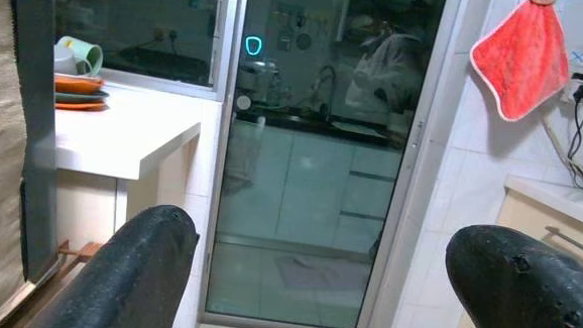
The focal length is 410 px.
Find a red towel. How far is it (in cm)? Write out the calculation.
Pixel: (521, 46)
Endpoints: (502, 22), (565, 83)
Size in the image = sqrt((565 - 502)**2 + (83 - 22)**2) = 88 px
Actual size ~ 22.8 cm
Distance from the camera = focal length * actual size / size in the image = 410 * 22.8 / 88 = 106.2 cm
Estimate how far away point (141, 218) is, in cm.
8.8
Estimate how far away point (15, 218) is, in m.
0.433
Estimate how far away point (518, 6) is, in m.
1.034
